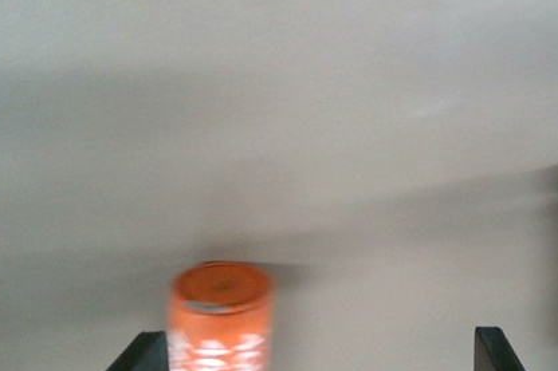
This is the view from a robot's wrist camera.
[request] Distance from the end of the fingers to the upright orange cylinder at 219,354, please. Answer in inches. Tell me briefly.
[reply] Around 4 inches, I'd say.
